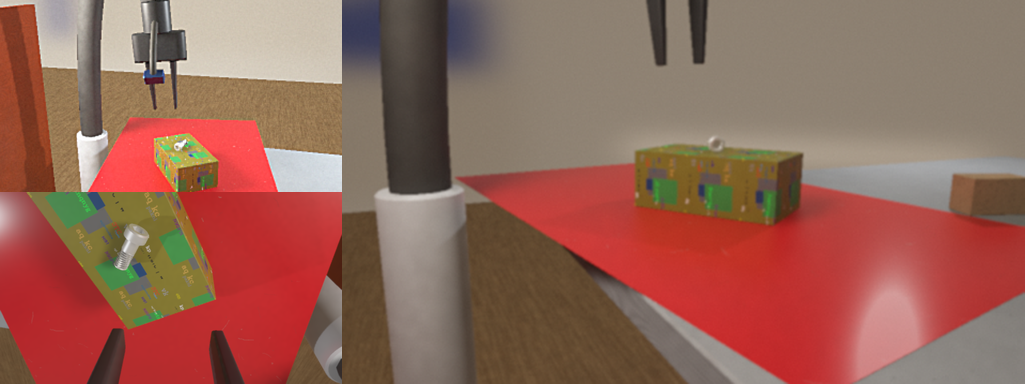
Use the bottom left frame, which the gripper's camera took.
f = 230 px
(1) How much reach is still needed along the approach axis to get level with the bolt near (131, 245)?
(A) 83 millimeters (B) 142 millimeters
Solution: (A) 83 millimeters
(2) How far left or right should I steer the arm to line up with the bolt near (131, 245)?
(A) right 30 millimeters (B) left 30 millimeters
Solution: (B) left 30 millimeters
